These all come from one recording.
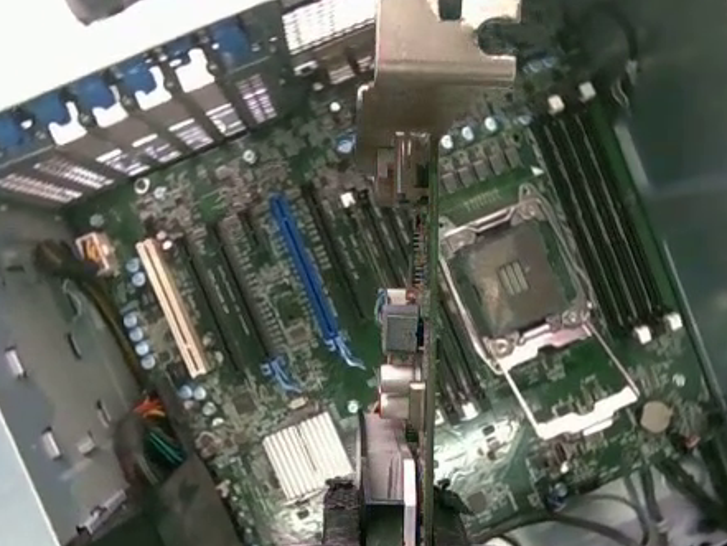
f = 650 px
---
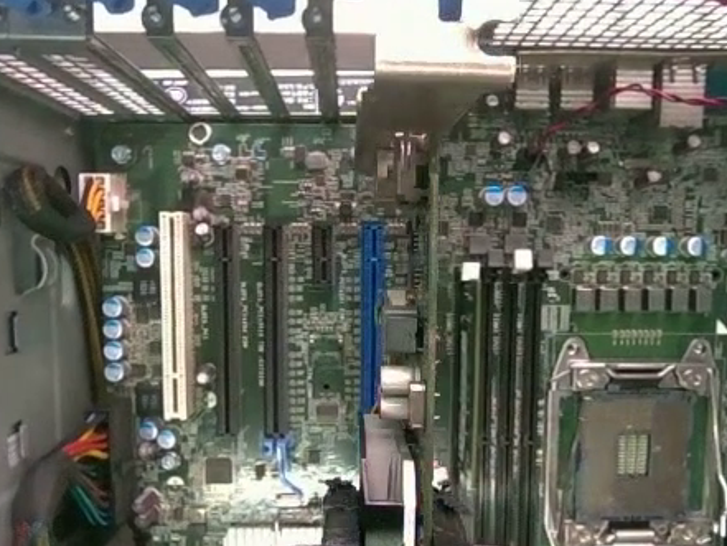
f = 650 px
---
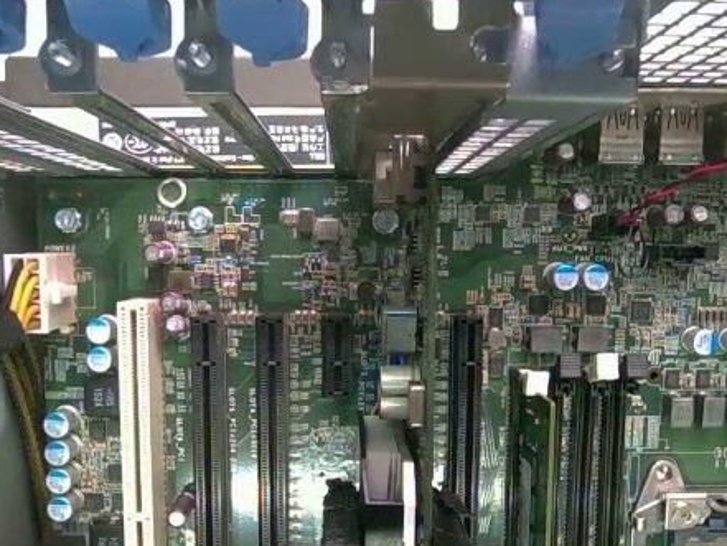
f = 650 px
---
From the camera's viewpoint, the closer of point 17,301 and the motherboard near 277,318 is point 17,301.
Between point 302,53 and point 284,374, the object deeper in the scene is point 284,374.
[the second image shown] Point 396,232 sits 11 inches from the camera.
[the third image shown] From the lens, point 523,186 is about 8 inches away.
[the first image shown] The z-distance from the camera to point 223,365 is 15 inches.
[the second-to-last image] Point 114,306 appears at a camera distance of 11 inches.
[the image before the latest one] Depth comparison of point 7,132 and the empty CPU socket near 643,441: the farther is the empty CPU socket near 643,441.
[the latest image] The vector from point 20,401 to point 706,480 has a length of 9 inches.
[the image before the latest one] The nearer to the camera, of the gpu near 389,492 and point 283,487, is the gpu near 389,492.
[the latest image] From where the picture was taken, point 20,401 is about 8 inches away.
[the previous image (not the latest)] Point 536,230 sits 11 inches from the camera.
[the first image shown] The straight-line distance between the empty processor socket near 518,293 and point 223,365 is 7 inches.
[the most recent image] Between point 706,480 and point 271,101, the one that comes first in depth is point 271,101.
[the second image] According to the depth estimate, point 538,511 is 11 inches from the camera.
